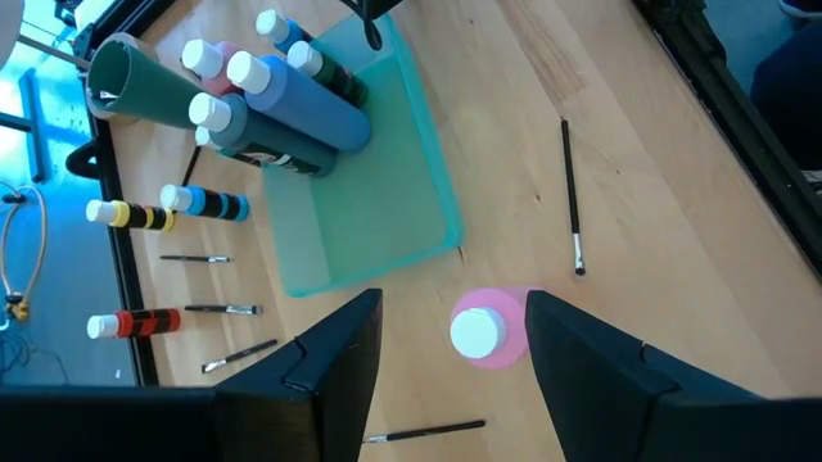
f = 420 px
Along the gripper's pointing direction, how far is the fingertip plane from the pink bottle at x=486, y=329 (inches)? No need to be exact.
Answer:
4 inches
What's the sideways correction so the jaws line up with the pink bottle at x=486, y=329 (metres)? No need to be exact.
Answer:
0.03 metres to the right
